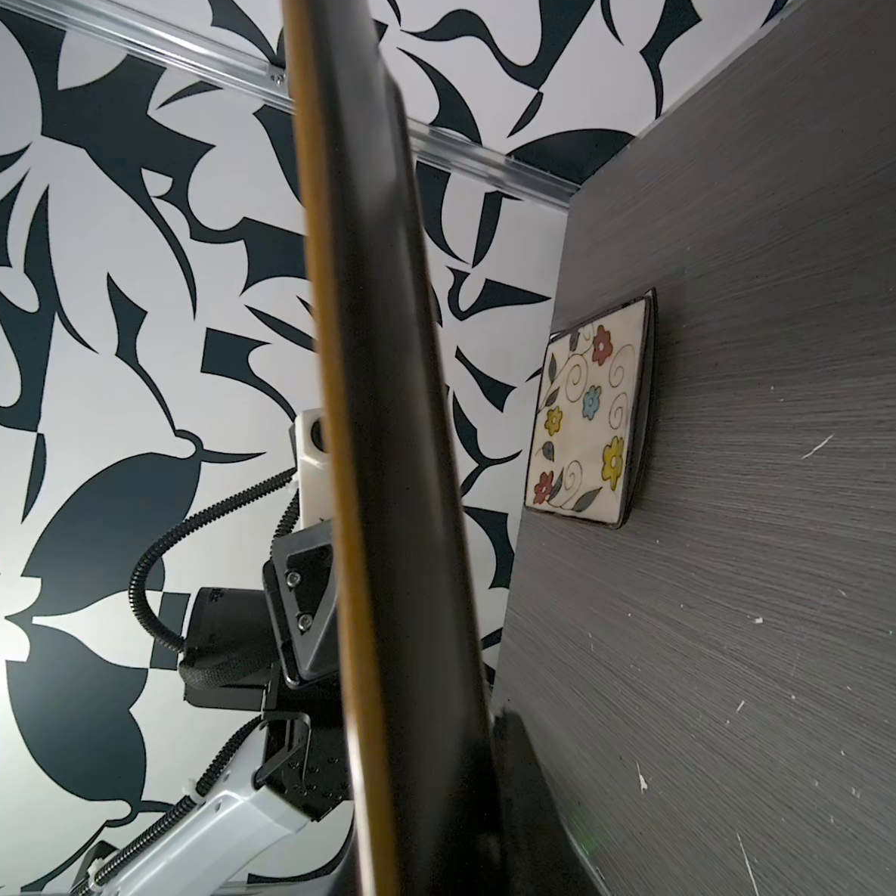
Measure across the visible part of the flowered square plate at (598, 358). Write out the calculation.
Real span: about 21.1 cm
Edges: (576, 517), (605, 312)
Span in pixels = sqrt((605 - 576)^2 + (517 - 312)^2) = 207 px
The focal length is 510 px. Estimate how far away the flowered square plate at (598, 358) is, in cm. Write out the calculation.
Depth = focal length * real span / span in pixels = 510 * 21.1 / 207 = 52.0 cm
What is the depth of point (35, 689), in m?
0.624
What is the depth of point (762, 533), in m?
0.359
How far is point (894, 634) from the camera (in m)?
0.273
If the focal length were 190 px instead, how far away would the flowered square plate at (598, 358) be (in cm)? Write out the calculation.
Depth = focal length * real span / span in pixels = 190 * 21.1 / 207 = 19.4 cm
